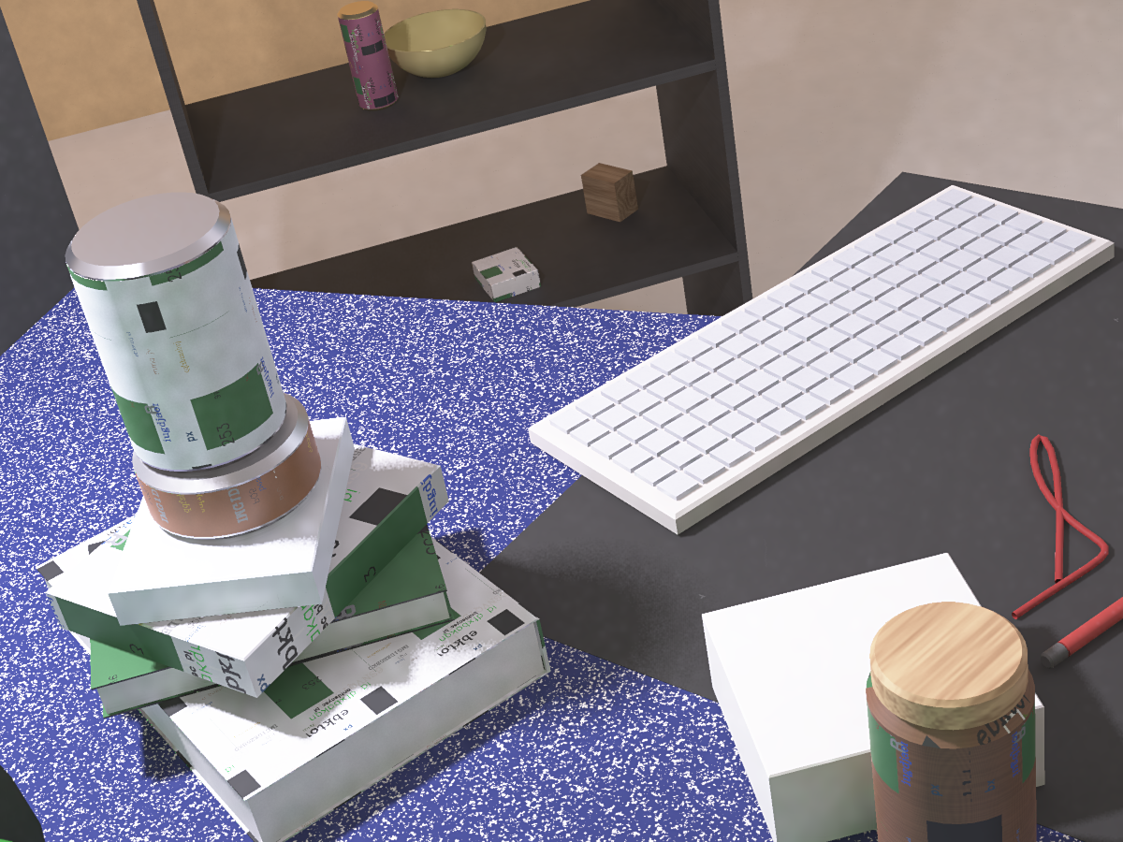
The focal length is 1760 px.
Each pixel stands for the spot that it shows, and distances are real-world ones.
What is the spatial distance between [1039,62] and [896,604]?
2912mm

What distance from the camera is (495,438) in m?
1.034

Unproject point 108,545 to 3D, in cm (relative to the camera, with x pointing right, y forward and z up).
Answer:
(-22.4, 87.0, -6.2)

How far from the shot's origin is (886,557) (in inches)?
35.03

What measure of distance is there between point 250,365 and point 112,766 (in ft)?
0.709

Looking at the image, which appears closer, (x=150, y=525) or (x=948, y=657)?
(x=948, y=657)

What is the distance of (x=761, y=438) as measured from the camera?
3.155ft

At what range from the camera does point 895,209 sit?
3.878 ft

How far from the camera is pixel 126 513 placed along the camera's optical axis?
40.58 inches

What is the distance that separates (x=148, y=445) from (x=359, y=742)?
0.166 meters

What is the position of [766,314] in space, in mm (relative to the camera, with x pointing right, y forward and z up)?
(124, 1066, 64)

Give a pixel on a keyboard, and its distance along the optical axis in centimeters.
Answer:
(814, 354), 102.2 centimeters

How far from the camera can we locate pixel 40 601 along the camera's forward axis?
973 mm

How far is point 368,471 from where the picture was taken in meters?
0.887

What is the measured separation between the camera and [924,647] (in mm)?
652

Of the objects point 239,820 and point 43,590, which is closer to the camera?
point 239,820

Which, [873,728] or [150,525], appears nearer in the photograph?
[873,728]

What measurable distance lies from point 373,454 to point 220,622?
134 millimetres
